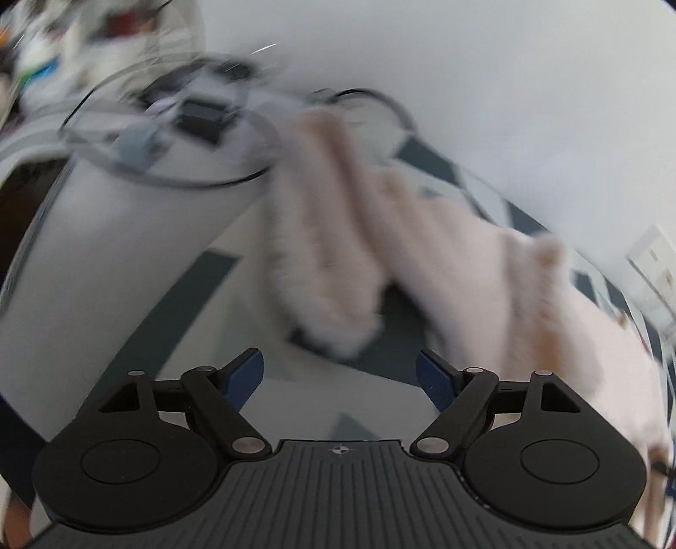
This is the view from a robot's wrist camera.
As for the sweater at column 528, row 312 and point column 502, row 501, the farther away is the sweater at column 528, row 312.
Of point column 406, row 223 and point column 162, row 320, the shallower in depth is point column 162, row 320.
Of point column 407, row 209 and point column 329, row 324, the more remote from the camera is point column 407, row 209.
When point column 102, row 233 and point column 493, row 158 are compared by camera distance, the farther is point column 493, row 158.
The Euclidean distance from the sweater at column 528, row 312 to point column 493, row 158 measures 28.8 cm.
Measured point to point, point column 102, row 233 and point column 162, row 320 are 8.7 cm apart.
